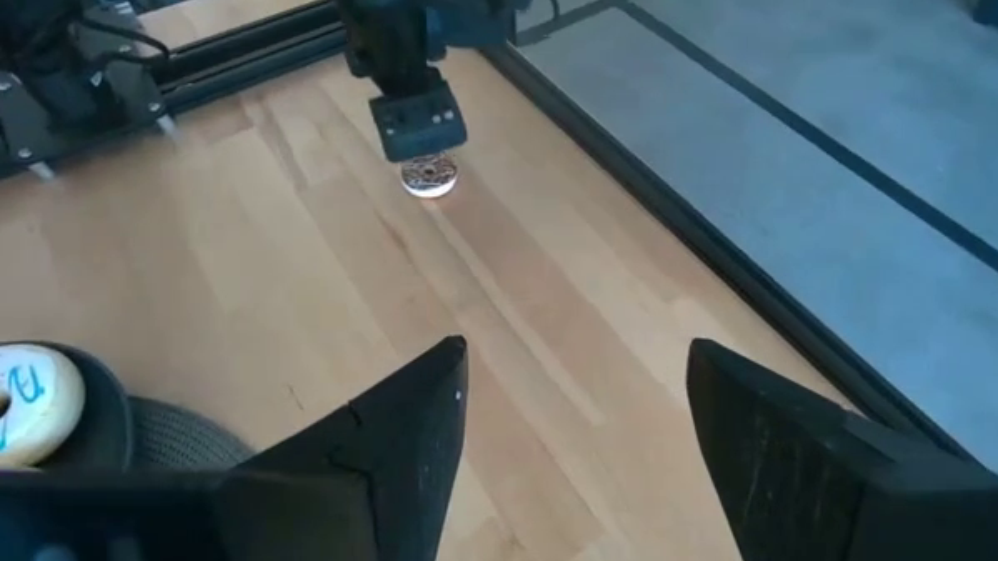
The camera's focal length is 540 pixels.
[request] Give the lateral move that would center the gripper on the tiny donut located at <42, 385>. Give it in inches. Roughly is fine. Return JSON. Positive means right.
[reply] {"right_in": -12}
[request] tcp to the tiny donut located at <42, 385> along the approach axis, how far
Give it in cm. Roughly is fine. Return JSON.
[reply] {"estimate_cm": 19}
